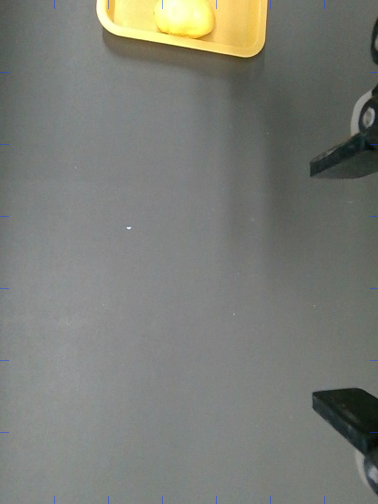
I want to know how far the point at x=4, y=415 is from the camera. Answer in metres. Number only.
0.539

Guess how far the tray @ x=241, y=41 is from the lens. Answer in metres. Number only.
0.600

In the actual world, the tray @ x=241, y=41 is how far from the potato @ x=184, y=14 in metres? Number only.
0.113

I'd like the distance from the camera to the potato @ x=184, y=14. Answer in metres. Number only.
0.537

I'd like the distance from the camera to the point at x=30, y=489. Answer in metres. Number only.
0.543

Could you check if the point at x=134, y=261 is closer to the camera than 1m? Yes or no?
yes

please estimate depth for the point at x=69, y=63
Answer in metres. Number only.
0.561

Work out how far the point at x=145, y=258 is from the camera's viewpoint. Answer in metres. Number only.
0.576

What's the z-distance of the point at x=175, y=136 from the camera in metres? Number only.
0.586

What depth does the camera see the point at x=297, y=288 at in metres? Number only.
0.617

